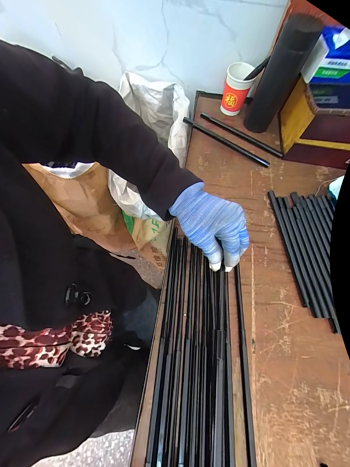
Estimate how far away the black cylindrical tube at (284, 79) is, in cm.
38.7
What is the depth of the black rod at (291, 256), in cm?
34.0
